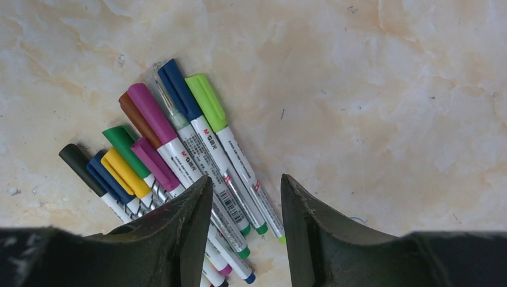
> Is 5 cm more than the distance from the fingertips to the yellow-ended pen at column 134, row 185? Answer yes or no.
no
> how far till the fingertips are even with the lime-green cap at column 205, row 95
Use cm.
roughly 5.3 cm
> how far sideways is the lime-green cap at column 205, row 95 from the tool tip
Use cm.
2.7 cm left
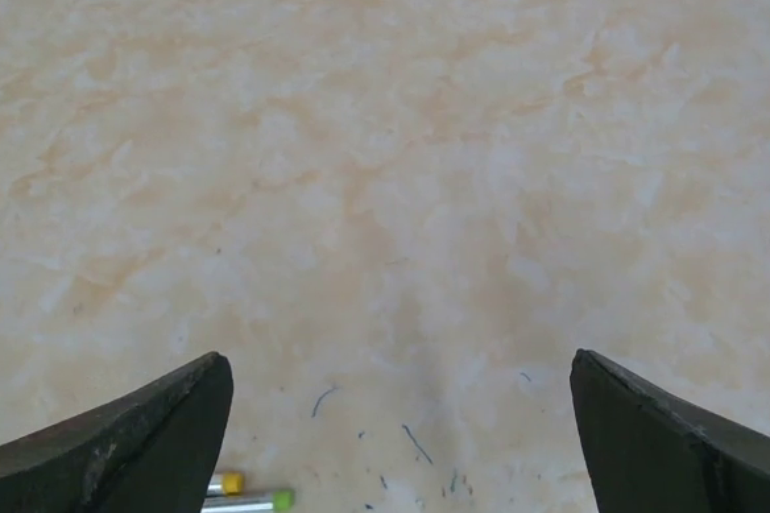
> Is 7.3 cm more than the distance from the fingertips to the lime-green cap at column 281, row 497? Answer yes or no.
no
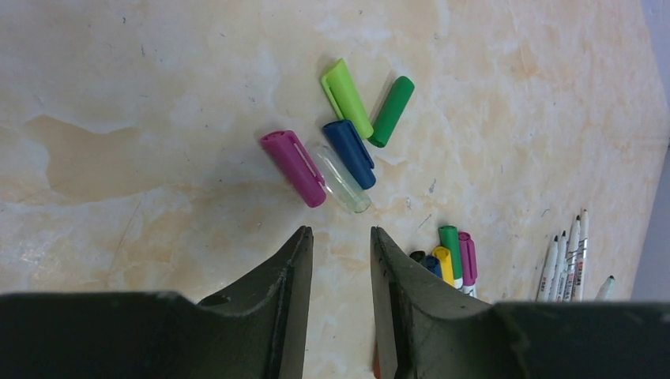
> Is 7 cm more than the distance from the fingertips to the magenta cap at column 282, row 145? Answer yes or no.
yes
